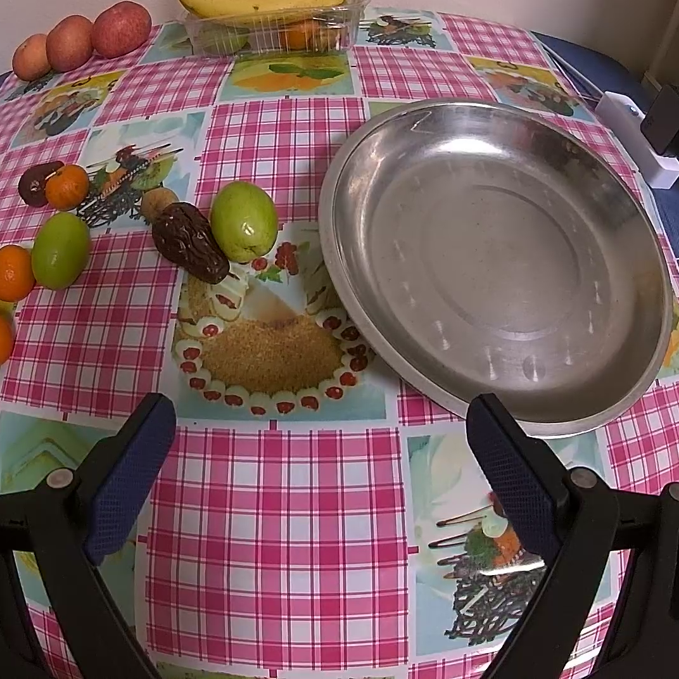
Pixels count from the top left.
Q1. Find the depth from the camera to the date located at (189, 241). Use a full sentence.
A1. The estimated depth of the date located at (189, 241) from the camera is 20.3 cm.

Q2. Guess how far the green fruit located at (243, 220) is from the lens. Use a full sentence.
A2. Seen from the camera, the green fruit located at (243, 220) lies at a depth of 19.8 cm.

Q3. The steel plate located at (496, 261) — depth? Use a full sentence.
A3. From the viewpoint of this photo, the steel plate located at (496, 261) is 22.2 cm away.

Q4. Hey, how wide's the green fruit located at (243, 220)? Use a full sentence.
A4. The estimated width of the green fruit located at (243, 220) is 3.6 cm.

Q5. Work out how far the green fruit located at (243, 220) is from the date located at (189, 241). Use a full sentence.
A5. From the green fruit located at (243, 220) to the date located at (189, 241) it is 3.3 cm.

